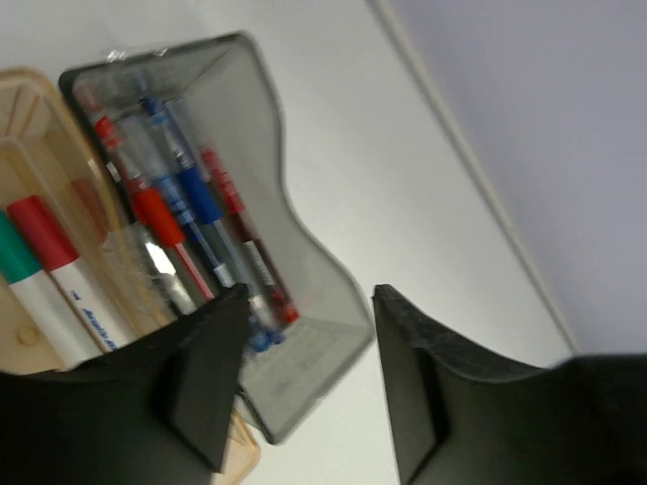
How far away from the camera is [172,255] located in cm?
19.3

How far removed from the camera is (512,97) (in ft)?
1.214

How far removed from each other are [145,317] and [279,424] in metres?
0.076

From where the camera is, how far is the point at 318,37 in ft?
0.904

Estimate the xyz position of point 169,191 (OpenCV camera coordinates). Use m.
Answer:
(-0.076, -0.028, 0.191)

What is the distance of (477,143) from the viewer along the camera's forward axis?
1.411 feet

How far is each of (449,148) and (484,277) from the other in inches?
5.69

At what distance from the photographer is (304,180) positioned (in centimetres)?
26.2

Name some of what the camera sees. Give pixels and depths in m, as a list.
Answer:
- smoky grey container [304, 232]: 0.203 m
- tan container [35, 132]: 0.139 m
- red-capped marker [64, 258]: 0.159 m

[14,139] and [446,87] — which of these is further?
[446,87]

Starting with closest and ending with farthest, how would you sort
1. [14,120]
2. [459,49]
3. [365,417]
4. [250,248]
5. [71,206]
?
[14,120], [71,206], [250,248], [365,417], [459,49]

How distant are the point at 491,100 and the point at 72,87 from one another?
0.368 m

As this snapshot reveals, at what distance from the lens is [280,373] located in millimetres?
204

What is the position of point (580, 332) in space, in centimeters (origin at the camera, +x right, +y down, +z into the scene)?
(40.8, 13.6, 62.8)

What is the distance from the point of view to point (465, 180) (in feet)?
1.340

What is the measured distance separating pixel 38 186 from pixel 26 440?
0.143m

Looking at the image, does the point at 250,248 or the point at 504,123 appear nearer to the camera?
the point at 250,248

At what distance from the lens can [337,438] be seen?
274 mm
